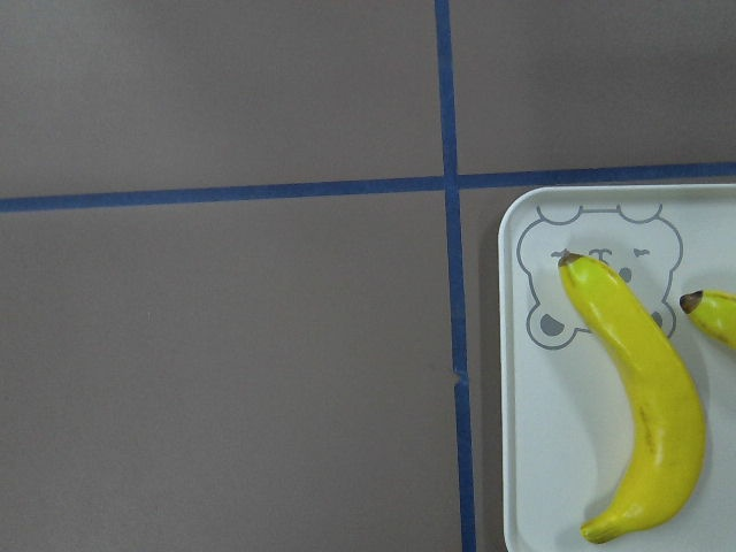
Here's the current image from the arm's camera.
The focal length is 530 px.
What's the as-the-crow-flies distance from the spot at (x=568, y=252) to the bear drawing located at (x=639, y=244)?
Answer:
51 millimeters
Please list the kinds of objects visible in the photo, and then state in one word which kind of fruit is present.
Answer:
Banana
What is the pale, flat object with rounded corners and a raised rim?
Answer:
It is a white tray.
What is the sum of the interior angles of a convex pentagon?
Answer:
The interior angles of a convex pentagon sum to 540 degrees.
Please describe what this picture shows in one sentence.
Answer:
The picture shows a white tray with a bear drawing holding a yellow banana and part of another yellow item, resting on a grey-brown surface marked with crossing blue lines.
